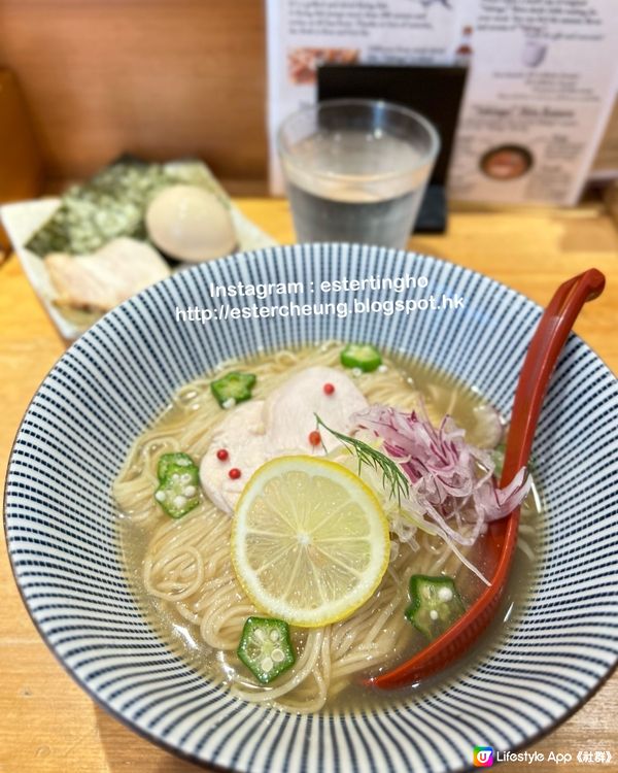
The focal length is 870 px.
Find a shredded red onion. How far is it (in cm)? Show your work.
Position in the image: (444, 469)
Edge pixels: (370, 407), (504, 516)
Size in the image = √((504 − 370)² + (516 − 407)²) = 173 px
Physical size ≈ 6.3 cm
Depth = focal length × physical size / size in the image = 870 × 6.3 / 173 = 31.7 cm
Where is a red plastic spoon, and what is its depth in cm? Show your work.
Position in the image: (514, 463)
Edge pixels: (412, 682), (591, 268)
Size in the image = √((591 − 412)² + (682 − 268)²) = 451 px
Physical size ≈ 16.9 cm
Depth = focal length × physical size / size in the image = 870 × 16.9 / 451 = 32.6 cm
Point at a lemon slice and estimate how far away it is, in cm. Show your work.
Position in the image: (308, 540)
Edge pixels: (287, 458), (327, 623)
Size in the image = √((327 − 287)² + (623 − 458)²) = 170 px
Physical size ≈ 5.8 cm
Depth = focal length × physical size / size in the image = 870 × 5.8 / 170 = 29.7 cm
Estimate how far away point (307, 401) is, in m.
0.35
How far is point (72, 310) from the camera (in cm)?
42.3
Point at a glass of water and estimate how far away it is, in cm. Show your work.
Position in the image: (355, 169)
Edge pixels: (283, 173), (432, 165)
Size in the image = √((432 − 283)² + (173 − 165)²) = 149 px
Physical size ≈ 7.5 cm
Depth = focal length × physical size / size in the image = 870 × 7.5 / 149 = 43.8 cm
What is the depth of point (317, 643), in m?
0.30
